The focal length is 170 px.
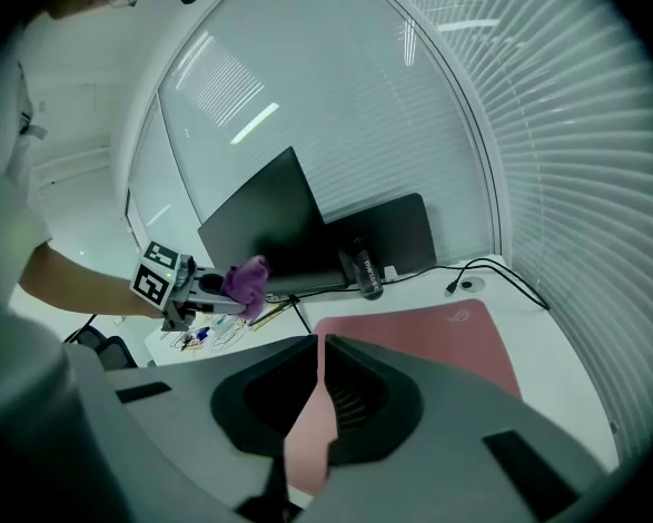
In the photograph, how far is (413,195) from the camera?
1.307 feet

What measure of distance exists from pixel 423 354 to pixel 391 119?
58.0 cm

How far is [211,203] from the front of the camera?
726mm

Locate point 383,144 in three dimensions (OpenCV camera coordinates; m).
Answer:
(0.164, -0.335, 0.411)

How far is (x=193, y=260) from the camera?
0.258 metres

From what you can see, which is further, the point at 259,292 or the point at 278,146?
the point at 278,146

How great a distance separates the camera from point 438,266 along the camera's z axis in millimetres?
438

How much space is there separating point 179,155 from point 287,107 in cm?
74.9

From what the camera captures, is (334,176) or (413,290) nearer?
(413,290)

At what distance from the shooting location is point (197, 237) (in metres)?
0.886

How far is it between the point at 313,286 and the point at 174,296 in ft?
1.048

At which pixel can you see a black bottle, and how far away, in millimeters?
(365, 270), 457 millimeters

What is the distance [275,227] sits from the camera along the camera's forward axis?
425 millimetres

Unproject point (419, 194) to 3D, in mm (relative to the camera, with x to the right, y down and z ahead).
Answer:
(274, -196, 439)

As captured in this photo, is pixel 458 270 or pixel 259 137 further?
pixel 259 137

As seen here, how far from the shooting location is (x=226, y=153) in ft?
1.897

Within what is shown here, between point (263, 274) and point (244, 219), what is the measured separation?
0.896ft

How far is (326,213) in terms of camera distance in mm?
561
